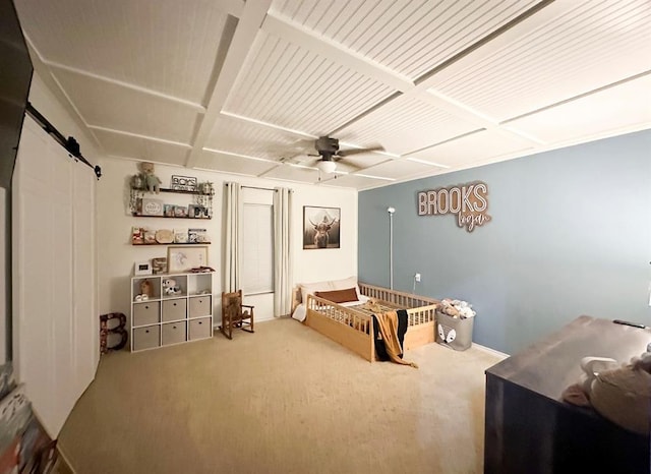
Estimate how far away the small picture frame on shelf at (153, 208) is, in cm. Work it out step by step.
Opposite edges: (140, 207), (163, 207)
Real size ≈ 32.7 cm
Apparent size = 163 - 140 = 23 px
Focal length ≈ 260 px
Distance = focal length · real size / apparent size = 260 · 32.7 / 23 = 369.7 cm
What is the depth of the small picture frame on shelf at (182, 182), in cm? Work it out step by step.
Opposite edges: (170, 182), (197, 185)
Real size ≈ 41.1 cm
Apparent size = √((197 - 170)² + (185 - 182)²) = 27 px
Distance = focal length · real size / apparent size = 260 · 41.1 / 27 = 395.8 cm
